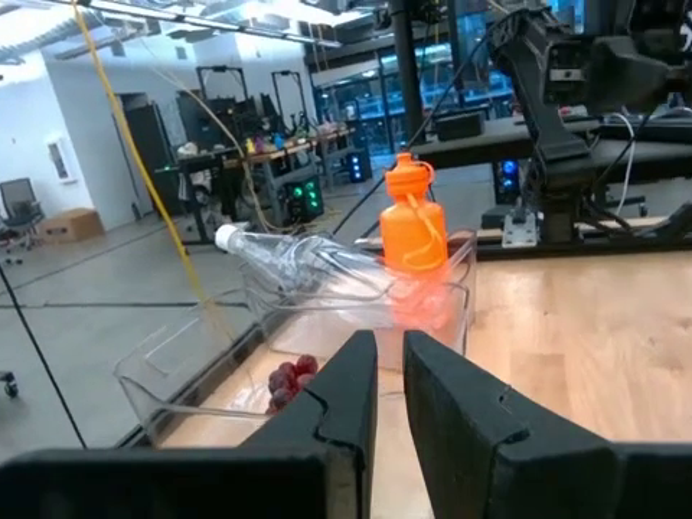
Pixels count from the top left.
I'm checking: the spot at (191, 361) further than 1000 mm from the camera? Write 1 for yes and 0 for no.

0

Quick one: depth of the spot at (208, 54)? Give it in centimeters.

557.9 cm.

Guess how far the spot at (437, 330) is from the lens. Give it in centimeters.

49.0 cm.

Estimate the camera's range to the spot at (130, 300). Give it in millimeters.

3705 mm.

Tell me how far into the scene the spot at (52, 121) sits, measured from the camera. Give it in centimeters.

581.9 cm.

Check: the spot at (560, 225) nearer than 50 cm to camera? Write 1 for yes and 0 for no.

0

